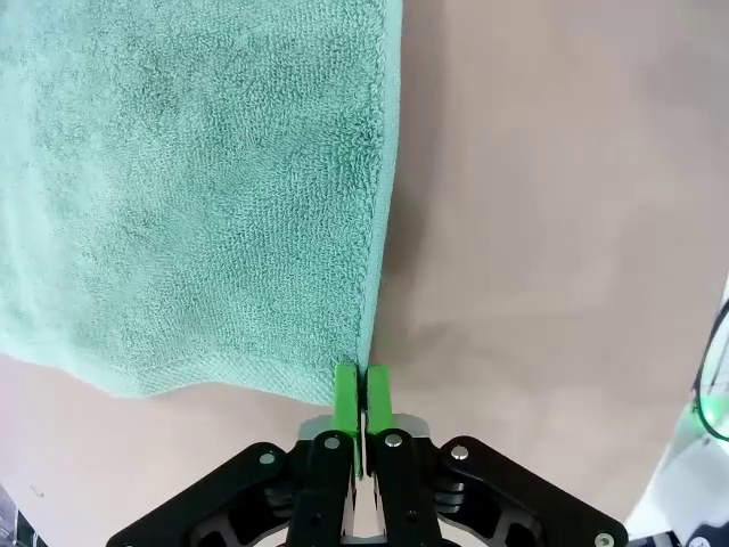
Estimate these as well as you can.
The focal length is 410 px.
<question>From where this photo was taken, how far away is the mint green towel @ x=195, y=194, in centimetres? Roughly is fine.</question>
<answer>14 cm</answer>
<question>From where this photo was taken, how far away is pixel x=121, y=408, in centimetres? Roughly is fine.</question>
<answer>20 cm</answer>
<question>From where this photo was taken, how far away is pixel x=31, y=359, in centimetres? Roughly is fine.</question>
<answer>20 cm</answer>
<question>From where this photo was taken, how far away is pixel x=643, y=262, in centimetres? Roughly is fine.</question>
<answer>14 cm</answer>
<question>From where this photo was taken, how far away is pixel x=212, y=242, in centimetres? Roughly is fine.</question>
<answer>15 cm</answer>
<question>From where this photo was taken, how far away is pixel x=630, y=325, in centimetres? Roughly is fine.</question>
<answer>15 cm</answer>
